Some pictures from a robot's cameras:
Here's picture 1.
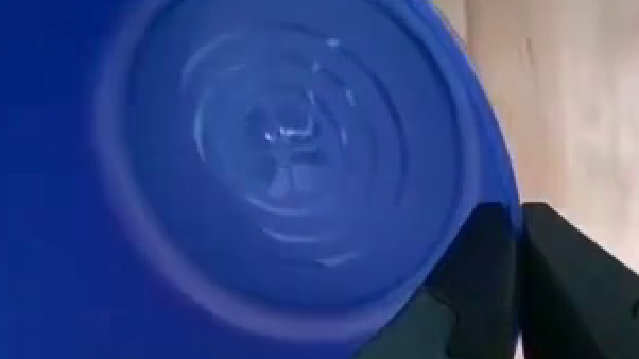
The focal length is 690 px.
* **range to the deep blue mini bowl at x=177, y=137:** 161 mm.
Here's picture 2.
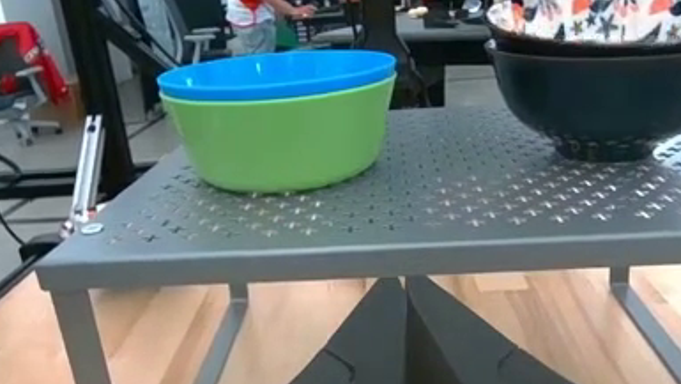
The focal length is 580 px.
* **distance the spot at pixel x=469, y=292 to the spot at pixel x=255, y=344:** 175 mm.
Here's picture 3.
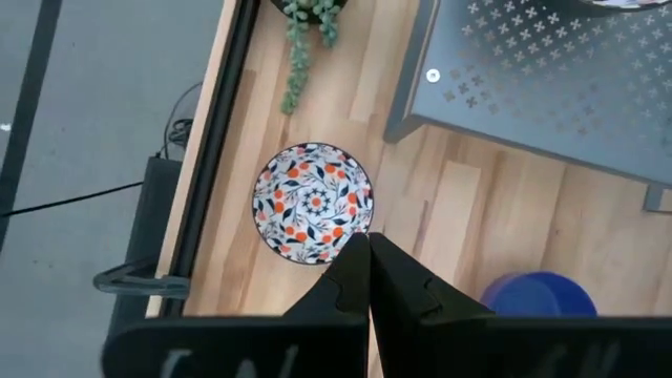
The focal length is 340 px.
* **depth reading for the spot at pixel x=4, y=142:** 1240 mm.
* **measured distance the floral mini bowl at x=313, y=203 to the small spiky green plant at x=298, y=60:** 157 mm.
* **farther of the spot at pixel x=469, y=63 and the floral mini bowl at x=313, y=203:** The floral mini bowl at x=313, y=203.
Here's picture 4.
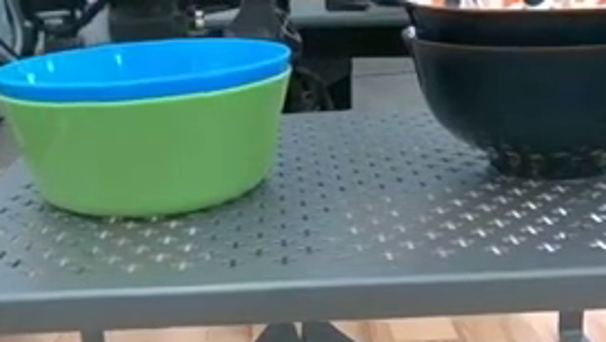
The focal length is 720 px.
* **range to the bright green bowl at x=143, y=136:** 241 mm.
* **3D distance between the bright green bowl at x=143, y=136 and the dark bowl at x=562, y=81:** 137 mm.
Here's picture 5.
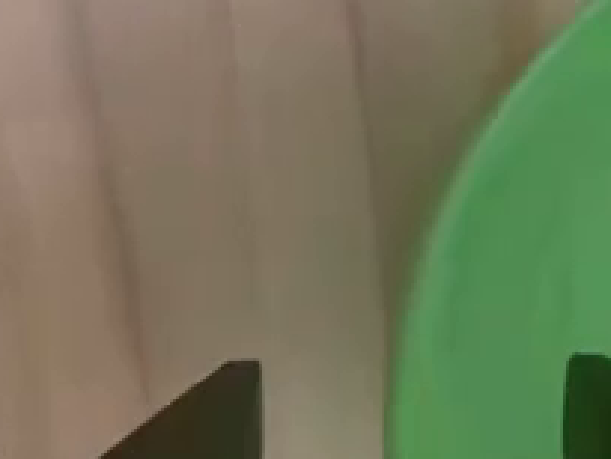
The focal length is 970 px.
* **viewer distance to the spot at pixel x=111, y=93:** 137 mm.
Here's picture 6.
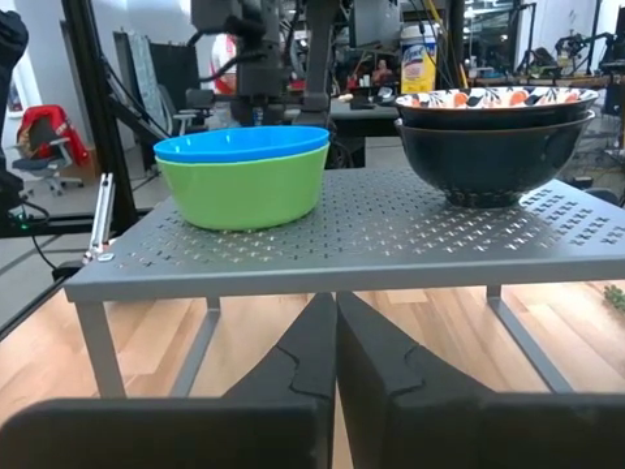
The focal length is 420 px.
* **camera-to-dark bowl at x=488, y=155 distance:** 233 mm.
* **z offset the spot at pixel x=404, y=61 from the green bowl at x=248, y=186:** 1104 mm.
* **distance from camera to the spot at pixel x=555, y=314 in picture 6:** 431 mm.
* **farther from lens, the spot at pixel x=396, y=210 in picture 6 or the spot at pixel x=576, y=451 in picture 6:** The spot at pixel x=396, y=210 in picture 6.
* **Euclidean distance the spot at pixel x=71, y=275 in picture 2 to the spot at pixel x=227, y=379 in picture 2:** 195 mm.
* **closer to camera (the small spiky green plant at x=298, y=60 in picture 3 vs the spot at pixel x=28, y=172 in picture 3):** The small spiky green plant at x=298, y=60 in picture 3.
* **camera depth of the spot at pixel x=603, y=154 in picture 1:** 316 mm.
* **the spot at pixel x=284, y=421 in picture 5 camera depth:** 148 mm.
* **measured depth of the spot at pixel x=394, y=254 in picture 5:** 146 mm.
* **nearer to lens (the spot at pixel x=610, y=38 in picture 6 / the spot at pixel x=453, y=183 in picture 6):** The spot at pixel x=453, y=183 in picture 6.
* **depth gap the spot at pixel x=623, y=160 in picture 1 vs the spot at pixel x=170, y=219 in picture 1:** 147 mm.
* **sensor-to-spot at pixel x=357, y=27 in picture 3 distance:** 391 mm.
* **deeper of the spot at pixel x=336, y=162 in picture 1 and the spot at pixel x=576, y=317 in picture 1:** The spot at pixel x=336, y=162 in picture 1.
